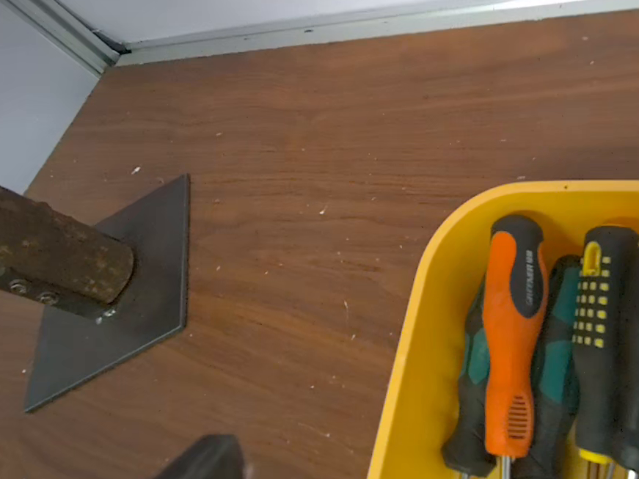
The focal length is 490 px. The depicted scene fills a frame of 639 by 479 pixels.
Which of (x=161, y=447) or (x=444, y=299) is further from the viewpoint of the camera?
(x=161, y=447)

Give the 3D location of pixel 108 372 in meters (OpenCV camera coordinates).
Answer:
(-0.150, 0.091, 0.442)

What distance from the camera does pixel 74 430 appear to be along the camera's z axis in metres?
0.433

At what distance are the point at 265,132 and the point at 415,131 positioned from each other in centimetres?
15.8

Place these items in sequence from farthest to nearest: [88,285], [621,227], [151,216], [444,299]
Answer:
[151,216], [88,285], [444,299], [621,227]

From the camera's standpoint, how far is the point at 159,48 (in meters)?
0.651

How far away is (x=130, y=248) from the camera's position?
476 mm

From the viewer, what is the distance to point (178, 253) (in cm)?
45.4

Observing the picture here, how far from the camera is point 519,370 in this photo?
0.213 metres

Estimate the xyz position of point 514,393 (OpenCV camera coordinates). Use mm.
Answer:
(87, 64, 211)

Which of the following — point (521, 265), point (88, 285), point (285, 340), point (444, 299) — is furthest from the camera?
point (88, 285)

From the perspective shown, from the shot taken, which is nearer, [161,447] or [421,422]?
[421,422]

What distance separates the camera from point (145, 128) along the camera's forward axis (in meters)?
0.587

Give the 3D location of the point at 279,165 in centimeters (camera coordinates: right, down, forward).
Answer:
(-2.9, -6.1, 44.4)

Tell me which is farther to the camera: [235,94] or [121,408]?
[235,94]

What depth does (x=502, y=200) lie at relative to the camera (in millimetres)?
224

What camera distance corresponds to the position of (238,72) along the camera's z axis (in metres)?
0.550

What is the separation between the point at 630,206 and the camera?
0.193 meters

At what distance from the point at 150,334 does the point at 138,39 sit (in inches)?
15.08

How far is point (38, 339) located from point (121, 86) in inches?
11.80

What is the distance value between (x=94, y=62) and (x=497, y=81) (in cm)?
54.1

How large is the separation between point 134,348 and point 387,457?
0.880 ft

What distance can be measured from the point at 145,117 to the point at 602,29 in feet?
1.582
